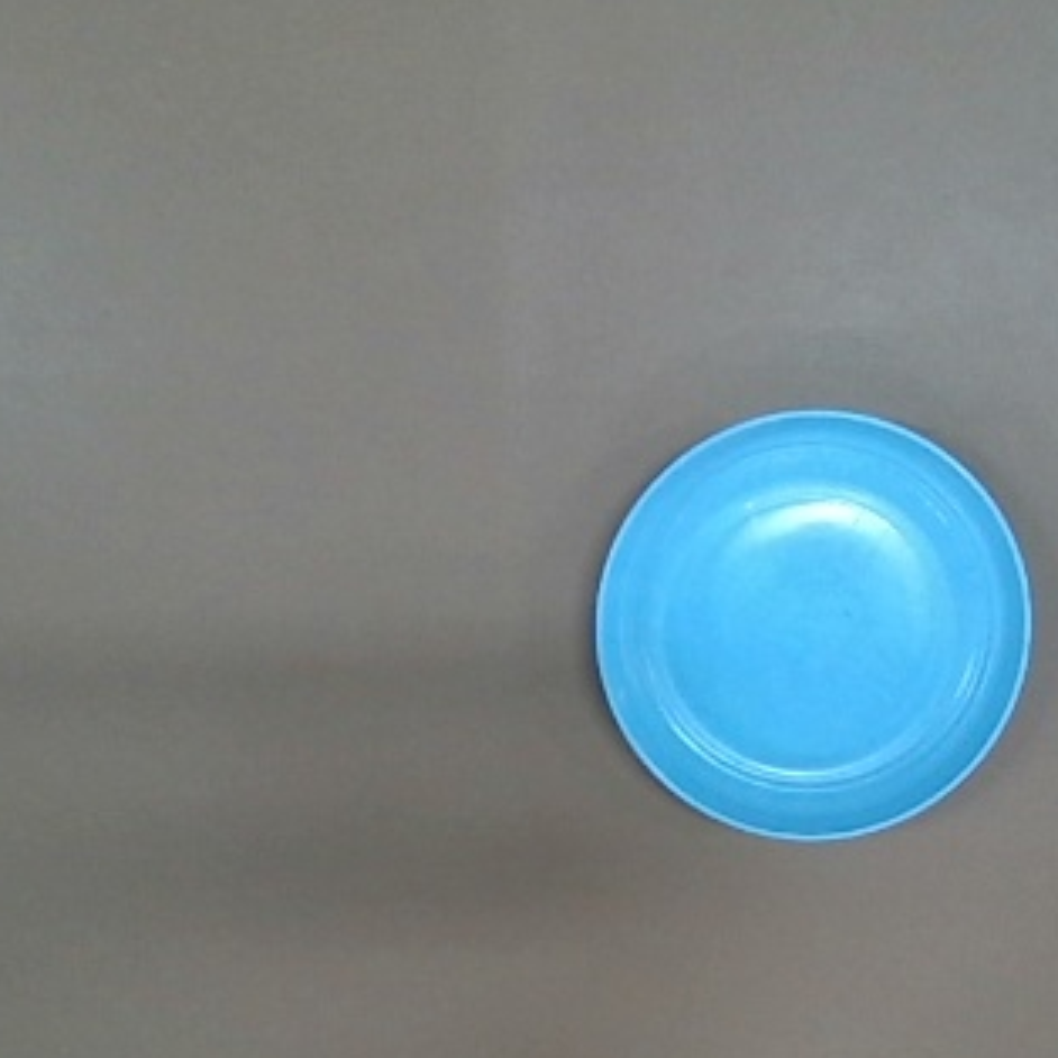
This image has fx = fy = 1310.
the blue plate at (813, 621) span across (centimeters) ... 19.7
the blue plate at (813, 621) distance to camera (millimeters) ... 615
